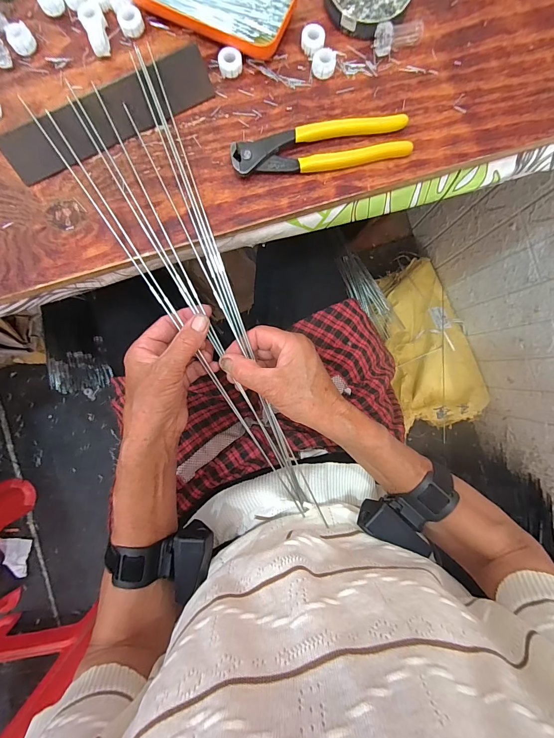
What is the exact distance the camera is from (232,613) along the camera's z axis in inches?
9.09

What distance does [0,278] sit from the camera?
30.4 cm

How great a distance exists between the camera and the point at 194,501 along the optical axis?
41.0cm

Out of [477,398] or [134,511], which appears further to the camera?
[477,398]

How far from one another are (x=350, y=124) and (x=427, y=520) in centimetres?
37.9

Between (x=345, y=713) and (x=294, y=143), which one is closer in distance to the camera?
(x=345, y=713)

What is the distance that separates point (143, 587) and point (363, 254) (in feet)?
3.36

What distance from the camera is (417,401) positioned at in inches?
35.17

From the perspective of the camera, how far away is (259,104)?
31.2cm

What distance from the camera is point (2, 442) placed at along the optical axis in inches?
40.49

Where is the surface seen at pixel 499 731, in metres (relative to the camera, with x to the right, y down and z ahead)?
(0.101, 0.164, 0.148)

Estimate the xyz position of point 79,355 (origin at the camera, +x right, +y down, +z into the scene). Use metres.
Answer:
(-0.549, -0.037, 0.911)

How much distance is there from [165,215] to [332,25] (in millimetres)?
242

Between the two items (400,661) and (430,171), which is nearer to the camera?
(400,661)

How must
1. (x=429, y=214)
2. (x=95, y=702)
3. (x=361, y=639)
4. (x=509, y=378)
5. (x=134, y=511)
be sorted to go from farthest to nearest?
(x=429, y=214) > (x=509, y=378) > (x=134, y=511) > (x=95, y=702) > (x=361, y=639)

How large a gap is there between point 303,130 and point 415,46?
0.466 feet

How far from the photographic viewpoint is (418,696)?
158 millimetres

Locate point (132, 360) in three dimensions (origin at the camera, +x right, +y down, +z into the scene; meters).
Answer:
(-0.134, -0.008, 0.306)

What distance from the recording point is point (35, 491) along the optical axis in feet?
3.31

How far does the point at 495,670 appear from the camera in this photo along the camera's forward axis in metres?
0.18

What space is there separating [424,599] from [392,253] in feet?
3.42

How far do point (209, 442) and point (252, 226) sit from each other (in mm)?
262

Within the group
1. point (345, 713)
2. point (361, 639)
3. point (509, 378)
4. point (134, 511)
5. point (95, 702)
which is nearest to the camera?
point (345, 713)
